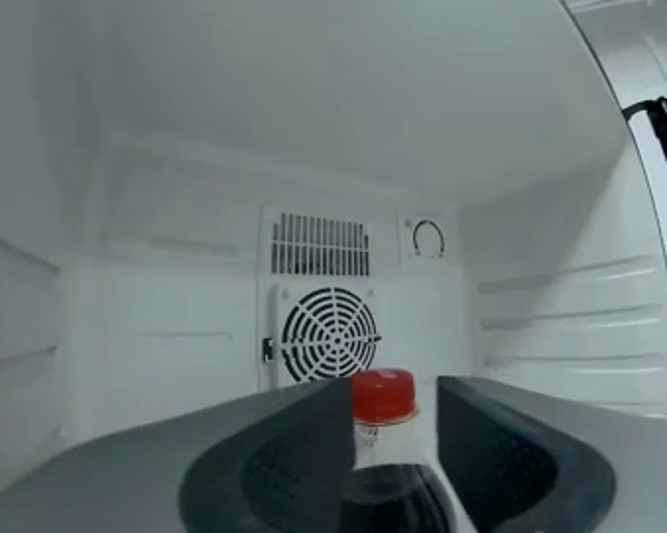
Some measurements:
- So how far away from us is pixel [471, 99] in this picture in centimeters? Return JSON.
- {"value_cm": 14.0}
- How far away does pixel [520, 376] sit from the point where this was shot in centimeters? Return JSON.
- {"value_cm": 25.5}
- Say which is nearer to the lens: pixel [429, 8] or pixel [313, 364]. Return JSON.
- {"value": "pixel [429, 8]"}
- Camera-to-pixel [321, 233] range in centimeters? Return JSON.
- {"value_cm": 24.8}
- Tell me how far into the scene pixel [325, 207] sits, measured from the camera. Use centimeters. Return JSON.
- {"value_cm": 25.2}
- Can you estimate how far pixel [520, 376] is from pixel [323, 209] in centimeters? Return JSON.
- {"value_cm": 25.3}
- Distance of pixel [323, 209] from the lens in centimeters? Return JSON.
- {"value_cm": 25.1}
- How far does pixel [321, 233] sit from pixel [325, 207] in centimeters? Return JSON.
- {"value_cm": 2.3}
